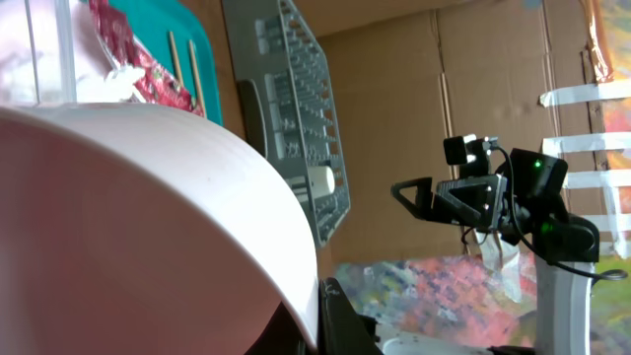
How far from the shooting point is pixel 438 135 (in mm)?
1029

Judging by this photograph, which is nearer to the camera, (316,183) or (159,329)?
(159,329)

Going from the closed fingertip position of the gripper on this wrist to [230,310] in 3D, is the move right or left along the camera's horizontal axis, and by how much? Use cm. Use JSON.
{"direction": "left", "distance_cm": 3.5}

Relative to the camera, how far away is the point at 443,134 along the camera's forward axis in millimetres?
1026

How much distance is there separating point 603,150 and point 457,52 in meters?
0.51

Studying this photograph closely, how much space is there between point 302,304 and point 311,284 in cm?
1.0

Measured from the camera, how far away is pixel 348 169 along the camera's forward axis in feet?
3.58

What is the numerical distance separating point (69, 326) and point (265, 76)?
50.0cm

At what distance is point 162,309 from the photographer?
134mm

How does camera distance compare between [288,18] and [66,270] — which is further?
[288,18]

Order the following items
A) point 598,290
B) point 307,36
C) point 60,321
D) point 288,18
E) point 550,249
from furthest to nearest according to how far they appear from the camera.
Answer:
1. point 598,290
2. point 307,36
3. point 288,18
4. point 550,249
5. point 60,321

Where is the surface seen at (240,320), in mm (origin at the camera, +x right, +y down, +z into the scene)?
(-32, 59, 132)

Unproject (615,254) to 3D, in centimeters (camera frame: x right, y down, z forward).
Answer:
(88.2, 22.5, 93.5)

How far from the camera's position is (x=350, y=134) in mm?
1090

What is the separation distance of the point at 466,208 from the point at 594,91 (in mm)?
885

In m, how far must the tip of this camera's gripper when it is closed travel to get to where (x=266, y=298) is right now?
0.04

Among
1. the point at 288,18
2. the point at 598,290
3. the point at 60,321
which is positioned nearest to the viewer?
the point at 60,321

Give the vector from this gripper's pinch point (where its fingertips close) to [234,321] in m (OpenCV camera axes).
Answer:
(-0.033, 0.026, 0.038)

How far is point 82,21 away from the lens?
0.25m

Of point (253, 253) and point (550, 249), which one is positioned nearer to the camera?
point (253, 253)

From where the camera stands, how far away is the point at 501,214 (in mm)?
423

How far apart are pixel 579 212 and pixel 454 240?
0.36m

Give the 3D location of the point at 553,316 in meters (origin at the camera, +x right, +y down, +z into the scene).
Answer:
(0.342, 0.198, 0.456)

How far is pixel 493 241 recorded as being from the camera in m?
1.03

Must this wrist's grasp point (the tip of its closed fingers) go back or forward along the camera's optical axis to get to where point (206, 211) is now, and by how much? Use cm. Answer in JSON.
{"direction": "back", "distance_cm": 3.6}

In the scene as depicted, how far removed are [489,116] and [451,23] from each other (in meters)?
0.32

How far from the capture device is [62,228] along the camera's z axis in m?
0.11
